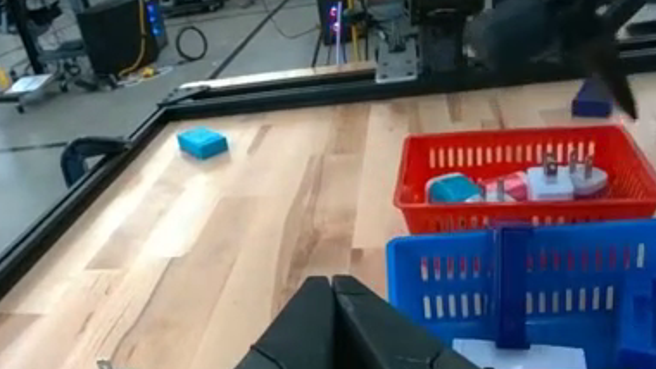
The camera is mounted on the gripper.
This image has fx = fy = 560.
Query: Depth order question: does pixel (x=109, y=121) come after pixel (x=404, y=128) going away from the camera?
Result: yes
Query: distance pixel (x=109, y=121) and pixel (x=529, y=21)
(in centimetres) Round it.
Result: I'd say 336 centimeters.
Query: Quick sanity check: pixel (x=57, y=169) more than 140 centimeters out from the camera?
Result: yes
